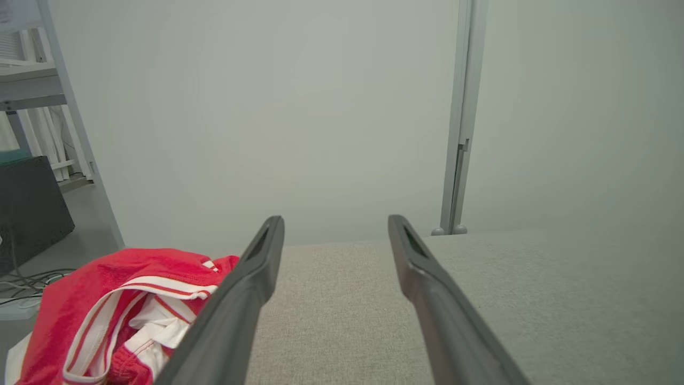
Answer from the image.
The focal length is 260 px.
**what depth is the spot at pixel <488, 134> at**
69.8 cm

**Say the depth of the spot at pixel <517, 206>.**
77.0 cm

**Say how far the spot at pixel <488, 134> is from the spot at pixel <308, 314>.**
66.6 cm

